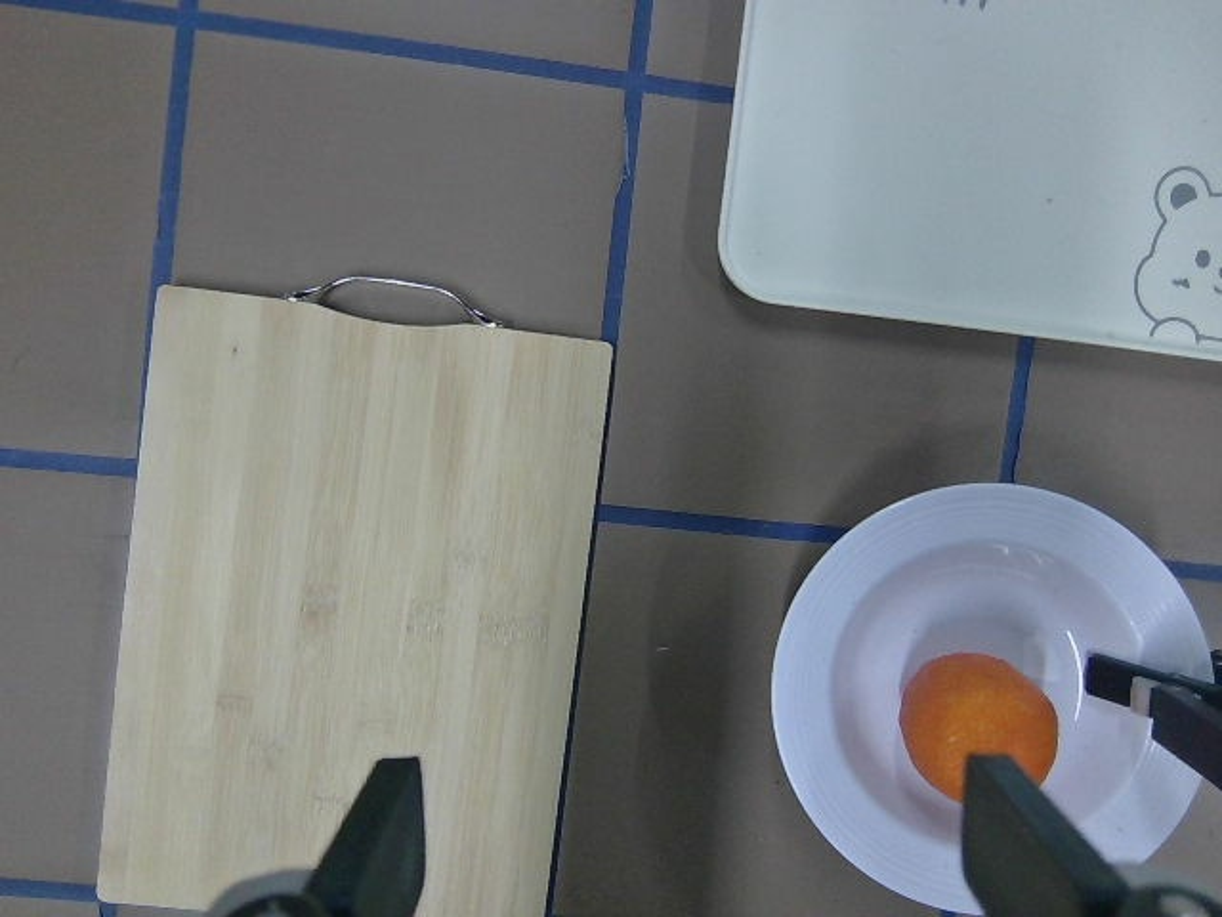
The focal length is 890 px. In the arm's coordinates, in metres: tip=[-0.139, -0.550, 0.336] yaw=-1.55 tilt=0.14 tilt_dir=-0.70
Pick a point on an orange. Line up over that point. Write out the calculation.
Orange: pixel (969, 705)
Spot straight below the gripper: (588, 561)
Offset right in the image: about 0.188 m
Offset up in the image: about -0.072 m
Image right, in the arm's axes = (cos(yaw), sin(yaw)) = (cos(-1.55), sin(-1.55)) = (0.021, -1.000)
Image up, in the arm's axes = (-sin(yaw), cos(yaw)) = (1.000, 0.021)
Move = offset right * image right + offset up * image up = 0.188 * (0.021, -1.000) + (-0.072) * (1.000, 0.021) = (-0.068, -0.190) m
New position = tip + move = (-0.139, -0.550) + (-0.068, -0.190) = (-0.207, -0.740) m
Distance to move = sqrt((-0.068)^2 + (-0.190)^2) = 0.202 m
Already lined up (within 0.02 m)? 0.202 >= 0.02, so no
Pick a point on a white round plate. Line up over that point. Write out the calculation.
White round plate: pixel (1020, 574)
Spot straight below the gripper: (588, 561)
Offset right in the image: about 0.238 m
Offset up in the image: about -0.012 m
Image right, in the arm's axes = (cos(yaw), sin(yaw)) = (cos(-1.55), sin(-1.55)) = (0.021, -1.000)
Image up, in the arm's axes = (-sin(yaw), cos(yaw)) = (1.000, 0.021)
Move = offset right * image right + offset up * image up = 0.238 * (0.021, -1.000) + (-0.012) * (1.000, 0.021) = (-0.007, -0.238) m
New position = tip + move = (-0.139, -0.550) + (-0.007, -0.238) = (-0.146, -0.788) m
Distance to move = sqrt((-0.007)^2 + (-0.238)^2) = 0.238 m
Already lined up (within 0.02 m)? 0.238 >= 0.02, so no
